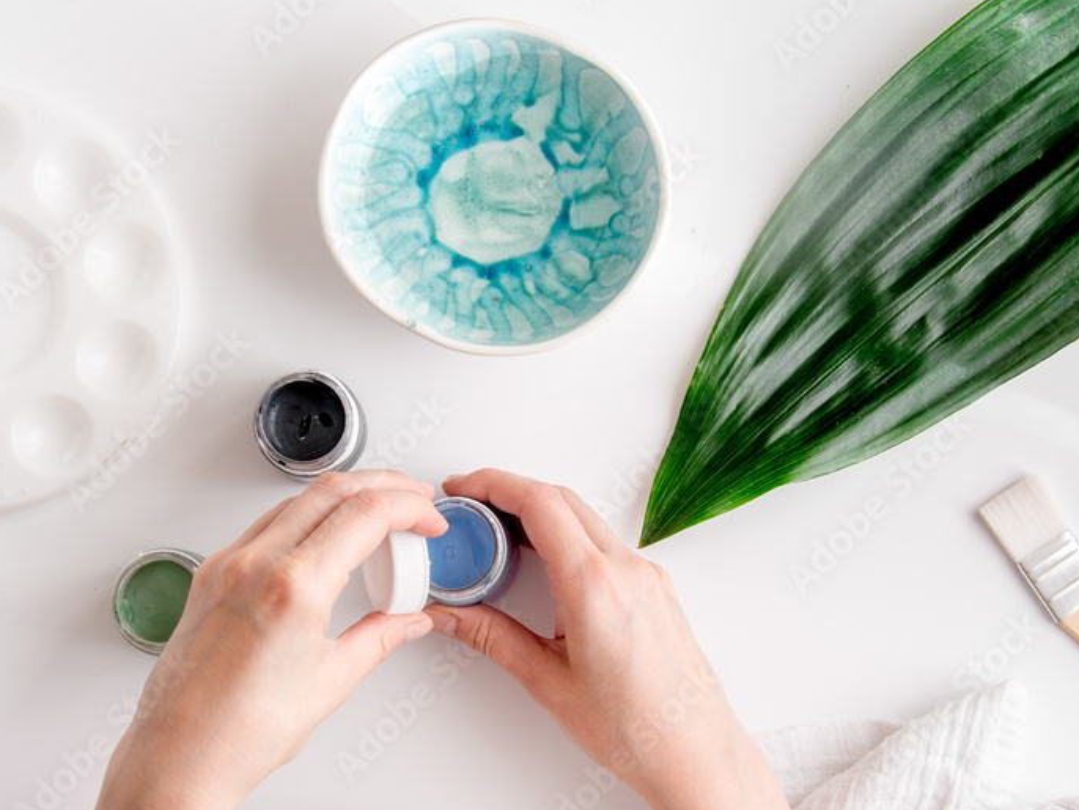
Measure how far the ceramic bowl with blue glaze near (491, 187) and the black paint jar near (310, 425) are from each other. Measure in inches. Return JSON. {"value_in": 4.6}
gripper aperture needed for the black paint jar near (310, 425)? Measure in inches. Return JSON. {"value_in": 1.6}
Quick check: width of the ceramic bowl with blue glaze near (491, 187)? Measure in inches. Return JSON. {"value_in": 5.3}
